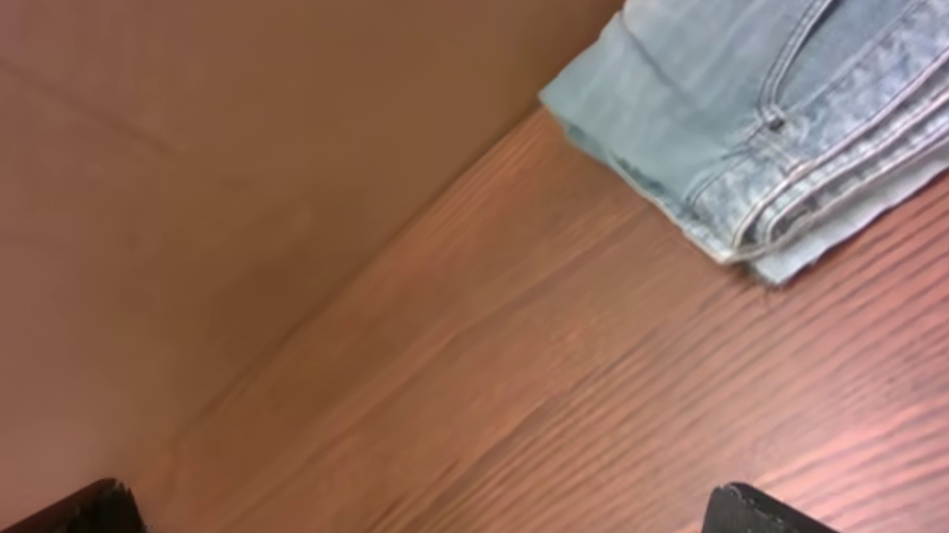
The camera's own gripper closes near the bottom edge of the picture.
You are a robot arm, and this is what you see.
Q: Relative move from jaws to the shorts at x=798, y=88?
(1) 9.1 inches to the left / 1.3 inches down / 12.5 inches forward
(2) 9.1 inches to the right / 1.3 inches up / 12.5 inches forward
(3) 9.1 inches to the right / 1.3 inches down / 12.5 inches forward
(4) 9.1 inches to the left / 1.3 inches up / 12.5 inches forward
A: 2
